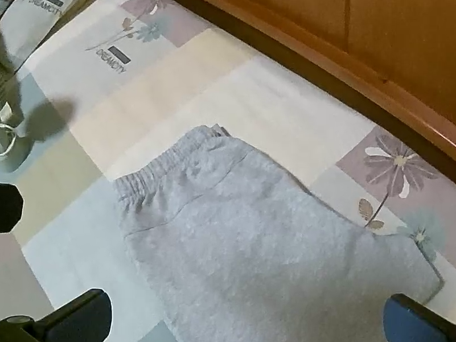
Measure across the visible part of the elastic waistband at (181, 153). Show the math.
Actual size: about 17.3 cm
Opposite edges: (118, 196), (221, 127)
Size in pixels = sqrt((221 - 118)^2 + (196 - 127)^2) = 124 px
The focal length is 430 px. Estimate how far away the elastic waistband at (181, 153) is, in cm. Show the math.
Depth = focal length * actual size / size in pixels = 430 * 17.3 / 124 = 60.0 cm
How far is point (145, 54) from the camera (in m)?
0.739
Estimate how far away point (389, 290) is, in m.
0.462
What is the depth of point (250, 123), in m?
0.624
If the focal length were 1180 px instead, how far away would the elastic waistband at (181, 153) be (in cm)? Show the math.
Depth = focal length * actual size / size in pixels = 1180 * 17.3 / 124 = 164.6 cm
